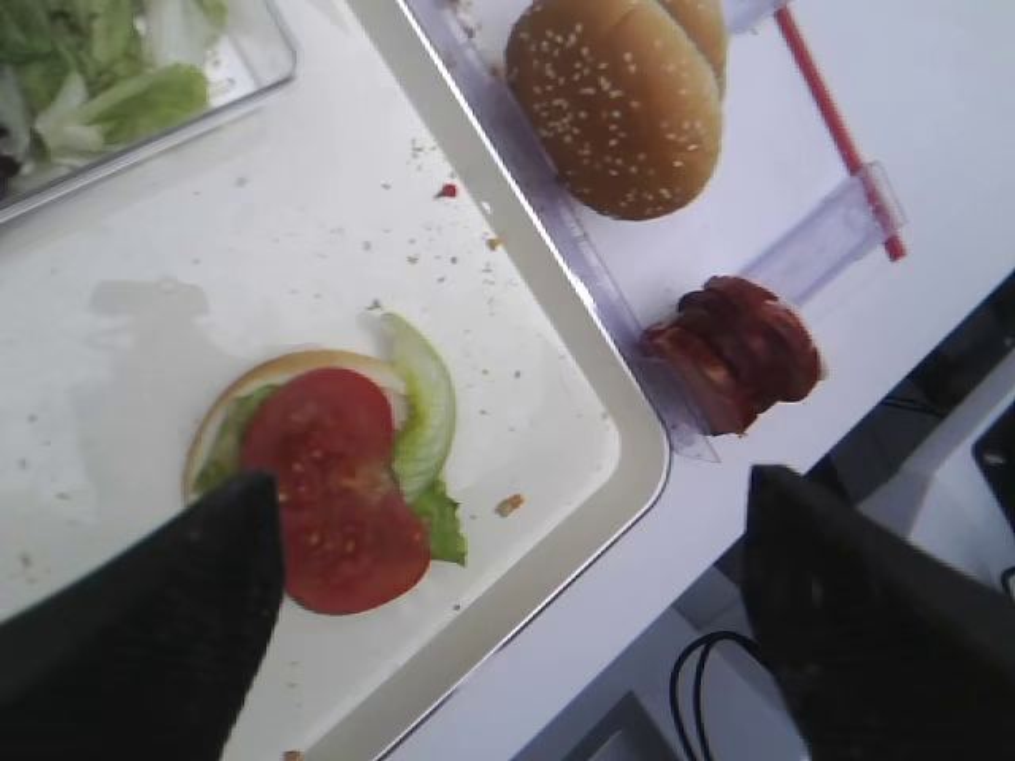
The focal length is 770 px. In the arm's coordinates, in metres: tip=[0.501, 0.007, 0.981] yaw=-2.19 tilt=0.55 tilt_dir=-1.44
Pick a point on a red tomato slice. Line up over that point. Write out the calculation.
Red tomato slice: pixel (322, 435)
Where the gripper would land: (318, 422)
Gap right in the image ≈ 0.002 m
Gap up in the image ≈ -0.004 m
Image right, in the arm's axes = (cos(yaw), sin(yaw)) = (cos(-2.19), sin(-2.19)) = (-0.580, -0.814)
Image up, in the arm's axes = (-sin(yaw), cos(yaw)) = (0.814, -0.580)
Move = gap right × image right + gap up × image up = 0.002 × (-0.580, -0.814) + (-0.004) × (0.814, -0.580) = (-0.004, 0.001) m
New position = tip + move = (0.501, 0.007) + (-0.004, 0.001) = (0.497, 0.008) m
Distance to move = √((-0.004)² + 0.001²) = 0.004 m
Lined up before the move (within 0.02 m)? 0.004 < 0.02, so yes
